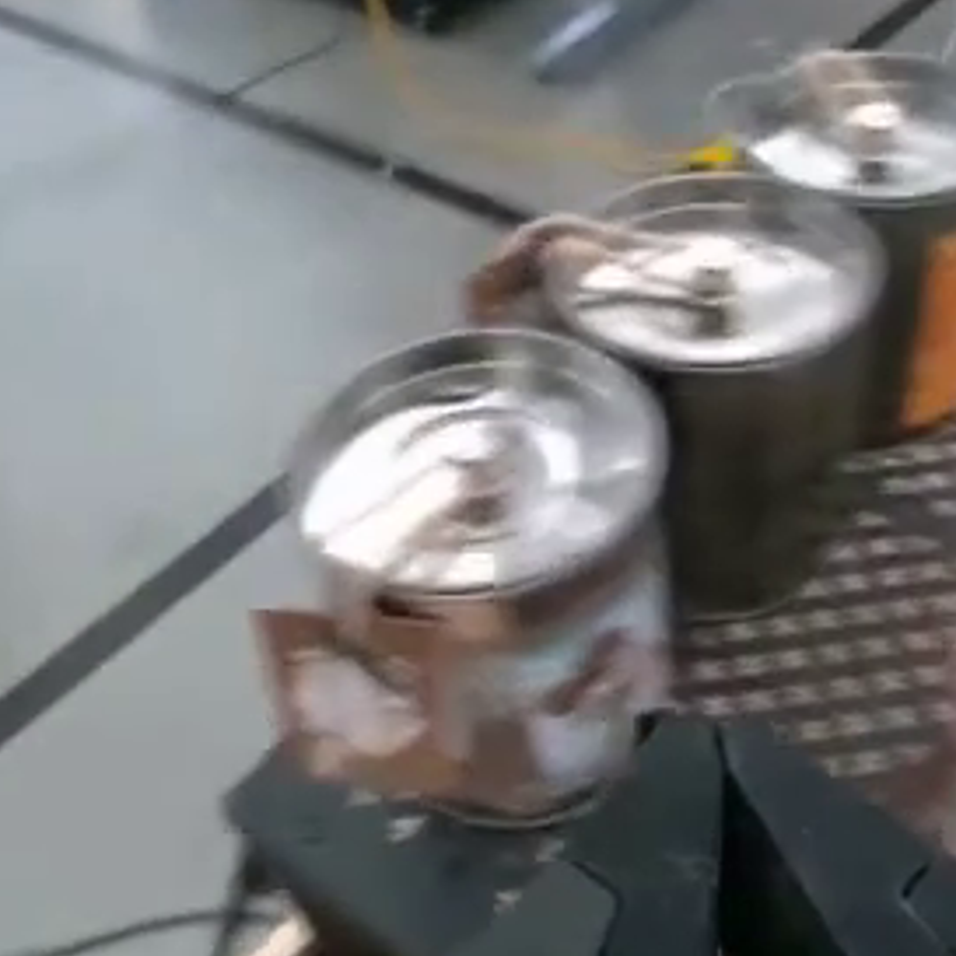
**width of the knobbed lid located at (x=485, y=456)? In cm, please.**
7.5 cm.

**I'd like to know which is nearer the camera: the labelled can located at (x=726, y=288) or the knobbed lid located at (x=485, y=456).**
The knobbed lid.

